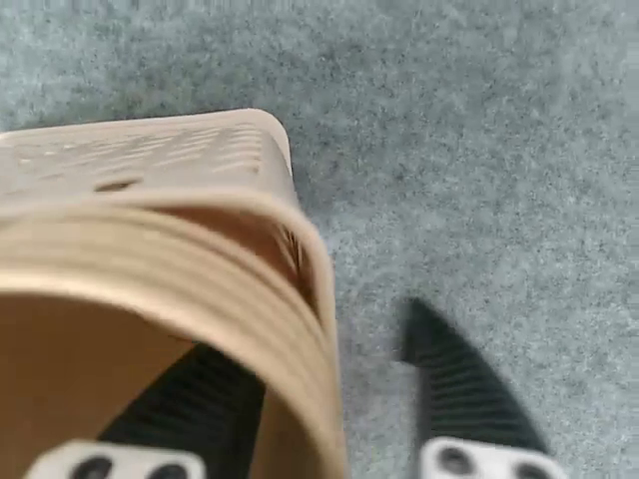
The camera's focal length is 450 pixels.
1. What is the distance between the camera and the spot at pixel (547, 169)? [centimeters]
about 24.7 centimeters
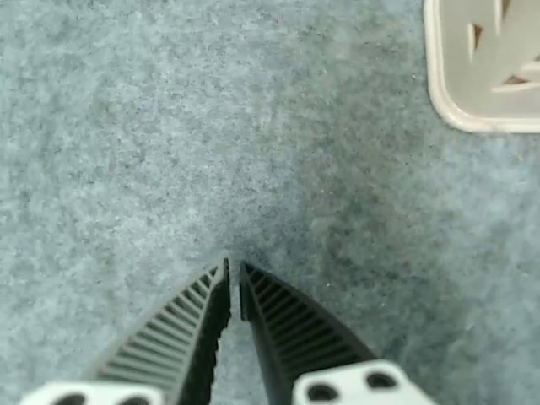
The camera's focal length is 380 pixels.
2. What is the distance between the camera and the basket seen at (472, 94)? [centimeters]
about 12.4 centimeters
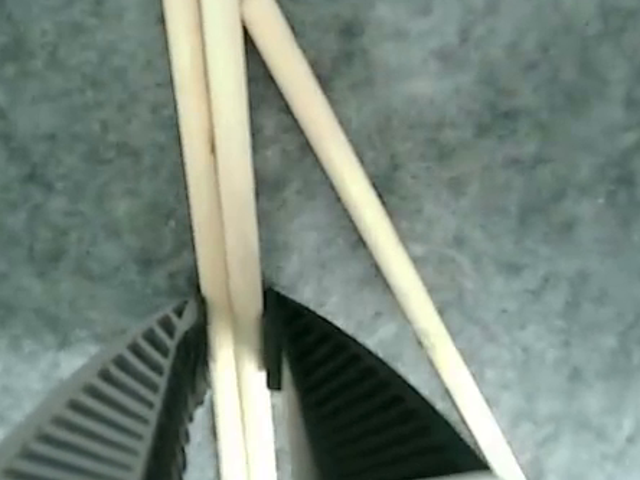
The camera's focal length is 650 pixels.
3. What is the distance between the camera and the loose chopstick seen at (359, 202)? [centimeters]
about 12.7 centimeters
